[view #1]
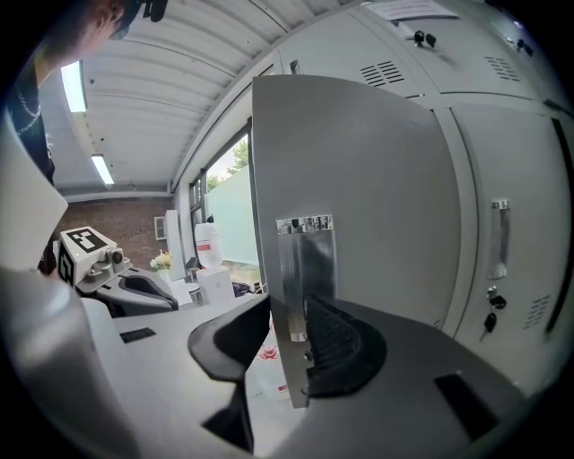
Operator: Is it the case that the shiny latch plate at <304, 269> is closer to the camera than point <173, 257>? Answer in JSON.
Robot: {"answer": true}
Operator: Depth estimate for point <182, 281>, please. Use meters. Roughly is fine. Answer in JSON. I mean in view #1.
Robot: {"answer_m": 1.2}
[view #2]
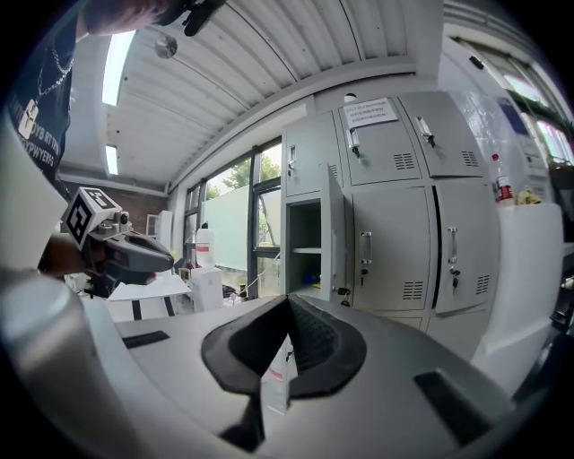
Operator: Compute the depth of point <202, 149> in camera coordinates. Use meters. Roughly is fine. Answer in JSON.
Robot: {"answer_m": 2.1}
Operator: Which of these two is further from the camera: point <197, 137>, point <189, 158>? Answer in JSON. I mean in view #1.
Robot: {"answer": "point <189, 158>"}
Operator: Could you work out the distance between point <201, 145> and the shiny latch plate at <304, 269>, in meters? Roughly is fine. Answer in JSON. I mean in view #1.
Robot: {"answer_m": 2.5}
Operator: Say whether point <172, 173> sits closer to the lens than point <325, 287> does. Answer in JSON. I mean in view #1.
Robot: {"answer": false}
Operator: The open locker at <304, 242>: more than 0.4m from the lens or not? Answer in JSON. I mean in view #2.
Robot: {"answer": true}
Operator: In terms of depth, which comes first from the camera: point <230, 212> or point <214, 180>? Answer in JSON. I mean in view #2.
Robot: {"answer": "point <230, 212>"}
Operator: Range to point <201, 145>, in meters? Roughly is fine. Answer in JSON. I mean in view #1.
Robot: {"answer_m": 1.7}
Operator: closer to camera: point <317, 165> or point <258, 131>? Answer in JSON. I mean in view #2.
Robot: {"answer": "point <317, 165>"}
